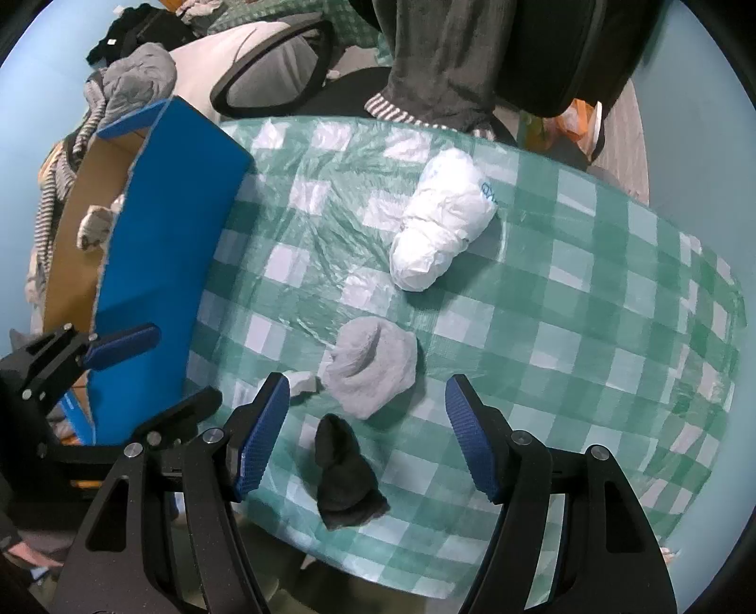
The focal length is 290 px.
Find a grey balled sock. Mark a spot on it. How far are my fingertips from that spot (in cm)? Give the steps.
Where the fingertips would meet: pixel (368, 386), depth ≈ 12.9 cm
Grey balled sock: pixel (371, 366), depth ≈ 16.1 cm
Ahead = object depth - fingertip depth = 16.1 - 12.9 = 3.2 cm
Right of the fingertips ≈ 0.2 cm
Down from the fingertips ≈ -0.3 cm
Straight-line distance = sqrt(ahead^2 + right^2 + down^2) = sqrt(3.2^2 + 0.2^2 + (-0.3)^2) = 3.2 cm
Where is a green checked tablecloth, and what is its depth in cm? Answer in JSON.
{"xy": [590, 302], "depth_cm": 16.3}
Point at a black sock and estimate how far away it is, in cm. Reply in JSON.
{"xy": [342, 477], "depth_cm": 16.6}
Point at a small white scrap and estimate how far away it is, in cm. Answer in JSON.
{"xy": [299, 380], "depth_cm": 19.8}
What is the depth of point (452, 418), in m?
0.108
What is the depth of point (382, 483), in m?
0.191
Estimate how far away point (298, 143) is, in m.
0.232
